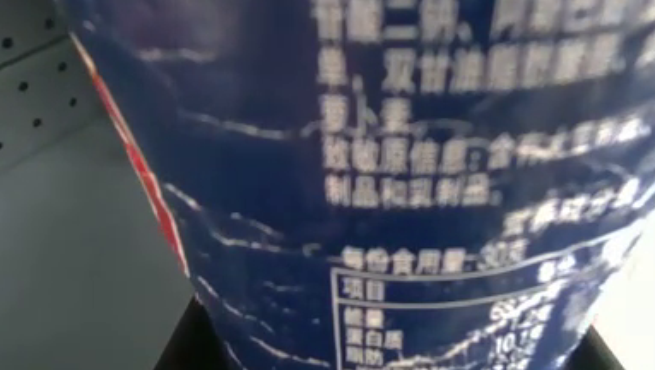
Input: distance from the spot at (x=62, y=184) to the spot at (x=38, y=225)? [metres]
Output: About 0.029 m apart.
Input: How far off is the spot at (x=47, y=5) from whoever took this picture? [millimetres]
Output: It's roughly 295 mm from the lens.
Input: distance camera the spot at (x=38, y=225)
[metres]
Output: It's roughly 0.309 m from the lens.
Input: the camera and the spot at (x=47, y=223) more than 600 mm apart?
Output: No.
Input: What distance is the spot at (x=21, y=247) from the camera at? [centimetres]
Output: Estimated at 30.2 cm.
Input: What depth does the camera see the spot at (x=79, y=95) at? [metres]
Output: About 0.335 m from the camera.
